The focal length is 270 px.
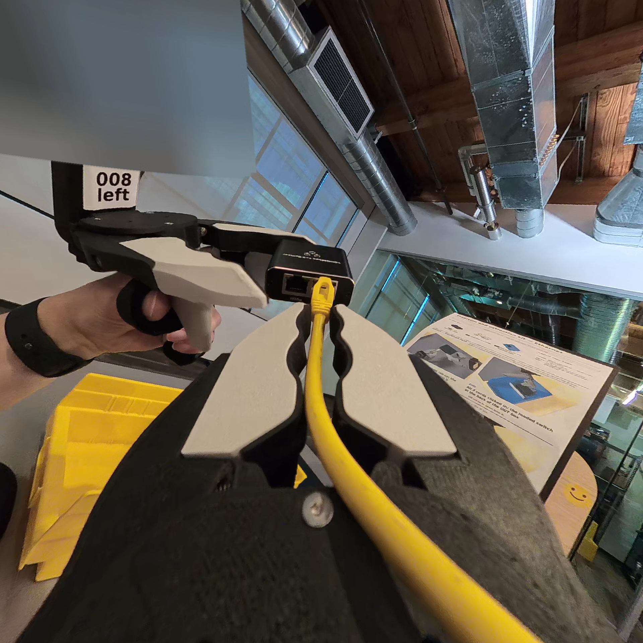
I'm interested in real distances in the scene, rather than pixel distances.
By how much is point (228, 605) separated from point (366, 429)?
0.135 feet

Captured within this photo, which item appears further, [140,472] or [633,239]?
[633,239]

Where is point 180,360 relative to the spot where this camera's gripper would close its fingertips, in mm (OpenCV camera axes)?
(-114, 39, 75)

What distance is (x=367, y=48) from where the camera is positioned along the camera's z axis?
8.017 ft

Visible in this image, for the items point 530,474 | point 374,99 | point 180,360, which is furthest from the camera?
point 374,99

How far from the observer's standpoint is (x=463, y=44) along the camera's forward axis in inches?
56.98

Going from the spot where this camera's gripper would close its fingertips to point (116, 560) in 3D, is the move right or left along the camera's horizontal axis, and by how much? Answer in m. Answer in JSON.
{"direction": "left", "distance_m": 0.032}

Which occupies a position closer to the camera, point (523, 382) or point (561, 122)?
point (523, 382)

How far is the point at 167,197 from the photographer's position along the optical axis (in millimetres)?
2474

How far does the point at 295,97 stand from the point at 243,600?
356.5 cm

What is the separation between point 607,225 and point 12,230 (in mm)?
4416

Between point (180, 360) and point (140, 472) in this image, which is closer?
point (140, 472)

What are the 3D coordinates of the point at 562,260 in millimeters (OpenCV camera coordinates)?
(2140, -546, 2396)

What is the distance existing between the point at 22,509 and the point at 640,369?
269.82 inches

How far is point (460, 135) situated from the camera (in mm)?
2794

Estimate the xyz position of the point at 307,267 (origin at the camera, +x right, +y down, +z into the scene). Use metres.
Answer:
(-0.008, -0.032, 0.161)

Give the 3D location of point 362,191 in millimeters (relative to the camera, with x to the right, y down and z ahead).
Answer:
(565, -1807, 3746)

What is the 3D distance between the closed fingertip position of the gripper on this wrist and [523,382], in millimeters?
455

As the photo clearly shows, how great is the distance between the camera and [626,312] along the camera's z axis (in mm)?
3034

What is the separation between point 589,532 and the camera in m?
3.916

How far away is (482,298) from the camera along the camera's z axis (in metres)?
4.337

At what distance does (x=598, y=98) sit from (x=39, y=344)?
3.268 meters

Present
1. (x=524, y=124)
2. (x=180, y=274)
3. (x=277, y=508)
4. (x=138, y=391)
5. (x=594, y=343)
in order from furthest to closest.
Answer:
(x=594, y=343)
(x=524, y=124)
(x=138, y=391)
(x=180, y=274)
(x=277, y=508)

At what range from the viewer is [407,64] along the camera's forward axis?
240.2cm

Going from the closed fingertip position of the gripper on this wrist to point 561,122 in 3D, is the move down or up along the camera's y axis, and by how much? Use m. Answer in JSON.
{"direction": "up", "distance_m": 1.599}

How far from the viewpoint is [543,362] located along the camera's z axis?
18.53 inches

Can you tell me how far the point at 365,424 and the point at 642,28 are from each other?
285.7cm
